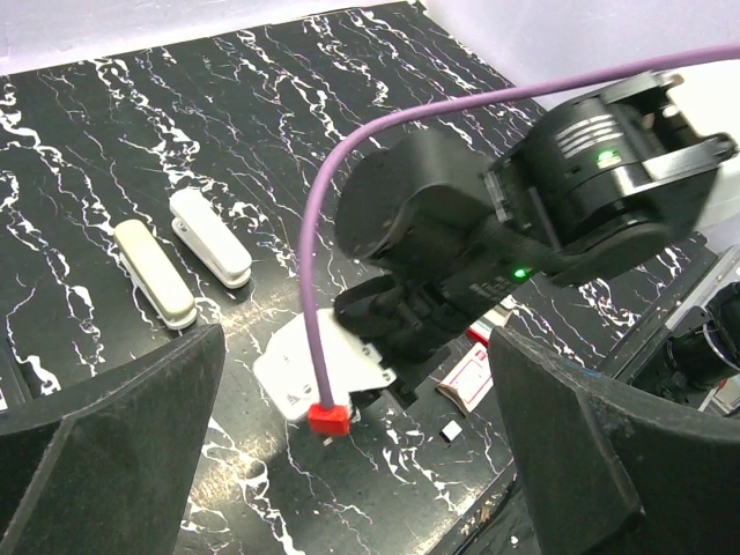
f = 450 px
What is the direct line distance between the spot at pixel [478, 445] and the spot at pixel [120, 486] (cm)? Approximately 39 centimeters
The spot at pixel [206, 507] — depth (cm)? Approximately 35 centimeters
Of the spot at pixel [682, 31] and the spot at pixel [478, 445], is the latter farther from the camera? No
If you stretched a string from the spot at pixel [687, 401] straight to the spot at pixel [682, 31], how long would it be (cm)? Approximately 51 centimeters
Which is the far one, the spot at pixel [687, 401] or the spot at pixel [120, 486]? The spot at pixel [687, 401]
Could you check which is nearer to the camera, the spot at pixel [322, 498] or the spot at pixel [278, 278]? The spot at pixel [322, 498]
